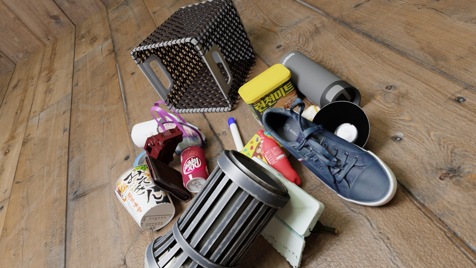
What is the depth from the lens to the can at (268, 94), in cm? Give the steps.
Edges: (244, 102), (290, 72)
Real size across the line of sight ≈ 14.0 cm
Size in the image = sqrt((290 - 244)^2 + (102 - 72)^2) = 55 px
Focal length ≈ 340 px
Depth = focal length * real size / size in the image = 340 * 14.0 / 55 = 86.5 cm
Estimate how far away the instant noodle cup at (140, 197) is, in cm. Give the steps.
Edges: (124, 172), (165, 225)
Real size across the line of sight ≈ 16.1 cm
Size in the image = sqrt((165 - 124)^2 + (225 - 172)^2) = 67 px
Depth = focal length * real size / size in the image = 340 * 16.1 / 67 = 81.7 cm
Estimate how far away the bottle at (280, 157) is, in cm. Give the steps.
Edges: (261, 129), (296, 184)
Real size across the line of sight ≈ 13.9 cm
Size in the image = sqrt((296 - 261)^2 + (184 - 129)^2) = 65 px
Depth = focal length * real size / size in the image = 340 * 13.9 / 65 = 72.7 cm
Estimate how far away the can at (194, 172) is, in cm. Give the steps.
Edges: (190, 146), (196, 192)
Real size across the line of sight ≈ 11.7 cm
Size in the image = sqrt((196 - 190)^2 + (192 - 146)^2) = 46 px
Depth = focal length * real size / size in the image = 340 * 11.7 / 46 = 86.5 cm
